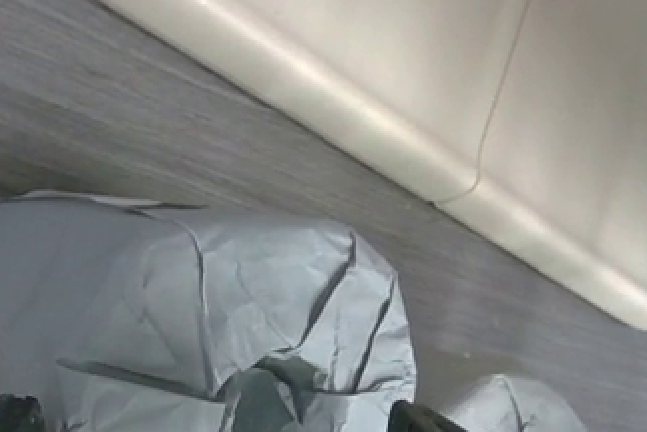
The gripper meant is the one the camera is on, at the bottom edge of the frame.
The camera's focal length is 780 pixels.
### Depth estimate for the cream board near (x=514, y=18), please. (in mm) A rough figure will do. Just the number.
342

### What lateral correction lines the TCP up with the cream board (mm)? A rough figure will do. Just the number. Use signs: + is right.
130

